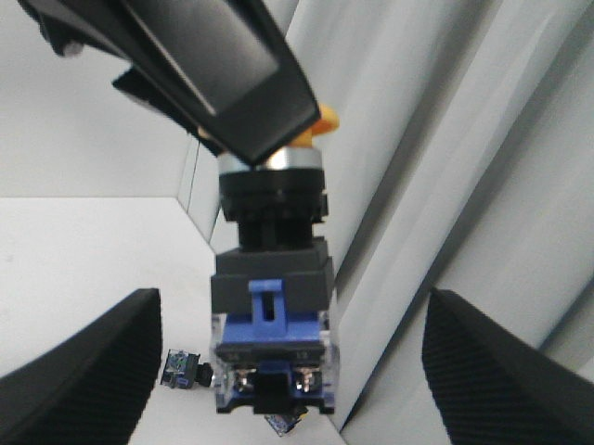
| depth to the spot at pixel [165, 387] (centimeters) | 56 |
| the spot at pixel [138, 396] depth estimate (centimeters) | 10 |
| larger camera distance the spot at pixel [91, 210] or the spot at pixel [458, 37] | spot at pixel [91, 210] |
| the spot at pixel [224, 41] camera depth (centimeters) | 10 |
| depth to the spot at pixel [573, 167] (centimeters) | 36 |
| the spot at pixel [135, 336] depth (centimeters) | 10 |
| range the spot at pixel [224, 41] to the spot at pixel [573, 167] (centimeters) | 35 |
